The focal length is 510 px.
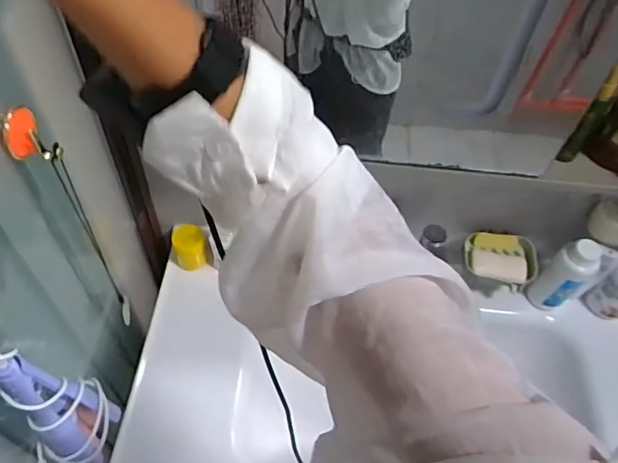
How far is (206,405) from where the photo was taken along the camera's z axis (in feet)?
2.84

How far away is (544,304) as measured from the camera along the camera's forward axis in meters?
1.00

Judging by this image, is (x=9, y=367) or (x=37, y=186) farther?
(x=37, y=186)

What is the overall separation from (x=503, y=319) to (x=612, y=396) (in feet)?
0.87

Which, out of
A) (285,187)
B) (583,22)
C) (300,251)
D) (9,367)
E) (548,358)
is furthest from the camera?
(583,22)

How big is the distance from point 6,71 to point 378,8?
70.7 cm

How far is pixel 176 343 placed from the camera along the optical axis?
34.92 inches

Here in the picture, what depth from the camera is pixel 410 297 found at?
0.927 ft

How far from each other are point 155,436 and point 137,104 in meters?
0.73

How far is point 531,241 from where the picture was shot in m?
0.98

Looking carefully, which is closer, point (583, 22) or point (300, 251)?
point (300, 251)

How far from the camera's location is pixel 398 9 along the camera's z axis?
103.9 centimetres

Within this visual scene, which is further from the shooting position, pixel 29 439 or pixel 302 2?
pixel 302 2

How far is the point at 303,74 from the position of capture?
1216mm

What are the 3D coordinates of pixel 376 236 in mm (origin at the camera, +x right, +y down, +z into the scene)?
(40, 3, 306)

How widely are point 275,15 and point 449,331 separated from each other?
1100mm

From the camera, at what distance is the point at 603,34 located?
1.69 metres

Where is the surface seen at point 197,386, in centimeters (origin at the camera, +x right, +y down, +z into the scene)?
(-19.3, 26.6, 87.4)

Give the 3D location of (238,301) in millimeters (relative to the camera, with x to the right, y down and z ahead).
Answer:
(-47, 47, 339)

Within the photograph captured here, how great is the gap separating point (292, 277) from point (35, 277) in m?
0.44

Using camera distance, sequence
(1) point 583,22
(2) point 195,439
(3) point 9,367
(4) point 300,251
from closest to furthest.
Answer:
(4) point 300,251 < (3) point 9,367 < (2) point 195,439 < (1) point 583,22

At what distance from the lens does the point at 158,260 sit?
1.03 meters

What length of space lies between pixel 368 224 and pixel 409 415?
10.8cm
